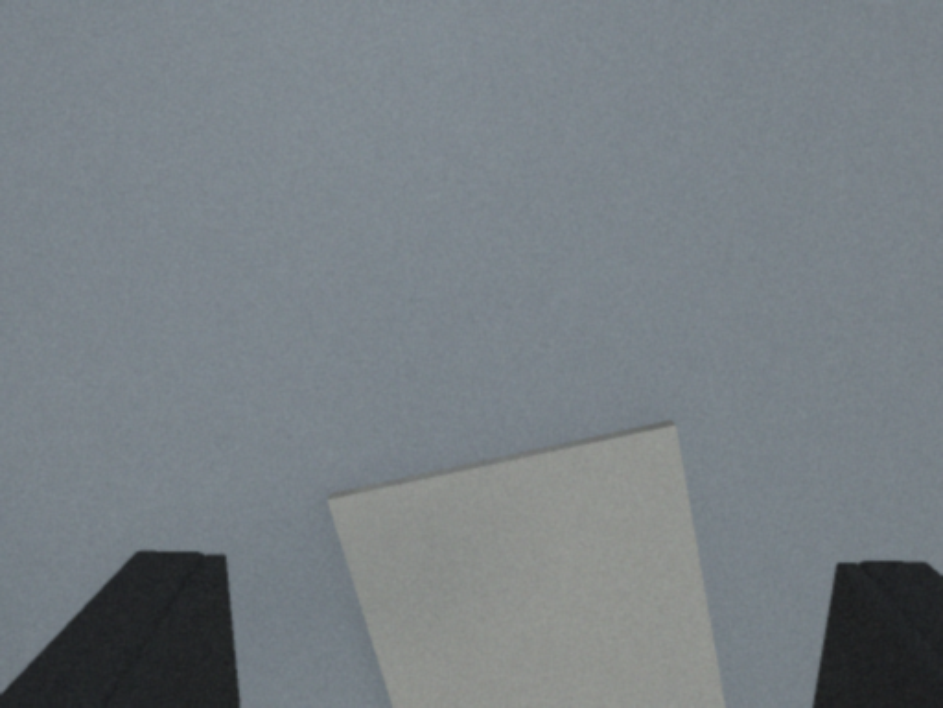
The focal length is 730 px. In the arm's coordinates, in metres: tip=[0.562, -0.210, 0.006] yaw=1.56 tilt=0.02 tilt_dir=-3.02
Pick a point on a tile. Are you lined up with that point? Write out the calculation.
Tile: at (536, 579)
Where the gripper would land: (512, 485)
Gap right in the picture ≈ 0.004 m
Gap up in the picture ≈ -0.018 m
Picture right, in the arm's axes = (cos(yaw), sin(yaw)) = (cos(1.56), sin(1.56)) = (0.011, 1.000)
Picture up, in the arm's axes = (-sin(yaw), cos(yaw)) = (-1.000, 0.011)
Move = gap right * picture right + gap up * picture up = 0.004 * (0.011, 1.000) + (-0.018) * (-1.000, 0.011) = (0.018, 0.004) m
Goal = tip + move = (0.562, -0.210) + (0.018, 0.004) = (0.580, -0.206) m
Distance to move = sqrt(0.018^2 + 0.004^2) = 0.018 m
Lined up (within 0.02 m)? 0.018 < 0.02, so yes
